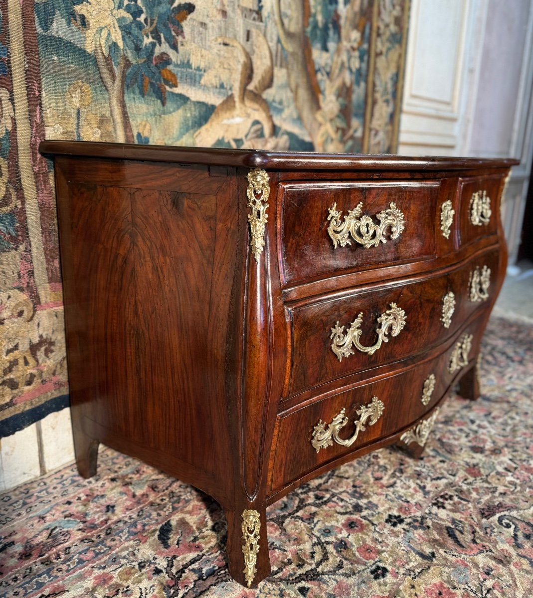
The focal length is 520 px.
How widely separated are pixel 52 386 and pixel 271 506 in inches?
28.5

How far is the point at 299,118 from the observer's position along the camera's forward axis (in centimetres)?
223

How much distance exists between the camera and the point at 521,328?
3.15 metres

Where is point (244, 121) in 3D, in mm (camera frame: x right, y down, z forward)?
(-83, -671, 1974)

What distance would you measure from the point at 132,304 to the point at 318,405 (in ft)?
1.68

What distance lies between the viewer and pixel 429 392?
1611 millimetres

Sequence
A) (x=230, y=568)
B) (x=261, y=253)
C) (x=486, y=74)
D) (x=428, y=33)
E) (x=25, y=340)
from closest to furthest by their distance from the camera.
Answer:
(x=261, y=253)
(x=230, y=568)
(x=25, y=340)
(x=428, y=33)
(x=486, y=74)

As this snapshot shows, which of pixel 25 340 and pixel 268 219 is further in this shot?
pixel 25 340

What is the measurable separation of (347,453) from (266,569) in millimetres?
350

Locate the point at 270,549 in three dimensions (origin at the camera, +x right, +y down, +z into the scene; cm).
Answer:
(1, 62, 130)

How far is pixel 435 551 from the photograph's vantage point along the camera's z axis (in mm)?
1317

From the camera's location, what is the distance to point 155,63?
1.59m

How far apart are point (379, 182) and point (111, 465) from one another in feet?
3.81

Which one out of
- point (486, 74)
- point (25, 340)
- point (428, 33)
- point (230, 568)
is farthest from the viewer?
point (486, 74)

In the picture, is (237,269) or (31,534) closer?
(237,269)

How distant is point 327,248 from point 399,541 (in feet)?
2.58

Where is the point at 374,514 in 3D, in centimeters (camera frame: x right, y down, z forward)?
(30, 60, 145)

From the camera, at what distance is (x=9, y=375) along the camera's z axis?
4.65 feet

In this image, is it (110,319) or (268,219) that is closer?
(268,219)

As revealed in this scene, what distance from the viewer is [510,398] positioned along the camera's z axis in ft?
7.29

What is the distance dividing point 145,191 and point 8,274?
0.48 metres

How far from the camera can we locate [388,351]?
1377 mm

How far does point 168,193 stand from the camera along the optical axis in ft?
3.71
